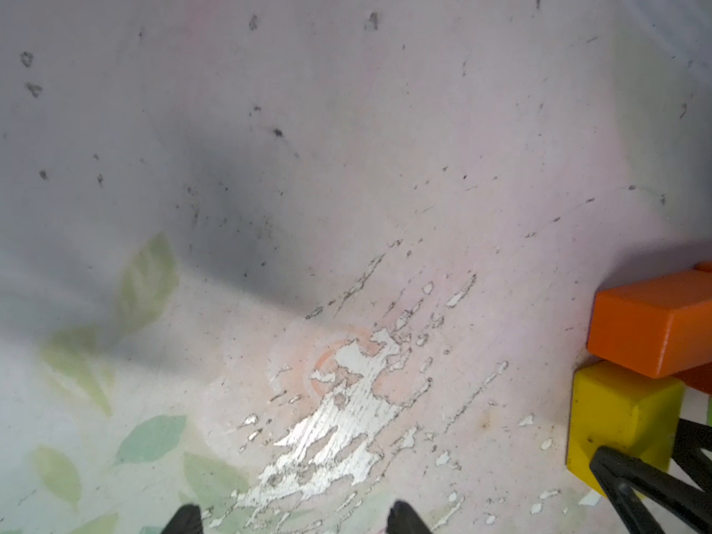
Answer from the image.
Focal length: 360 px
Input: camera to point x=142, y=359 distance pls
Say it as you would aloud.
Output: One hundred nine millimetres.
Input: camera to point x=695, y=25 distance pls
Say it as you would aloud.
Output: One hundred seventy-two millimetres.
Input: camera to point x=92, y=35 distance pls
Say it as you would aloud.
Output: Eighty-nine millimetres.
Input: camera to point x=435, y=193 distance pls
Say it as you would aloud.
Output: One hundred forty-one millimetres.
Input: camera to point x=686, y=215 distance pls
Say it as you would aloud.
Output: One hundred ninety-nine millimetres.
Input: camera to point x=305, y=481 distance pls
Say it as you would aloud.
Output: One hundred forty-five millimetres.
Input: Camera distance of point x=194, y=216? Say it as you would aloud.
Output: One hundred seven millimetres.
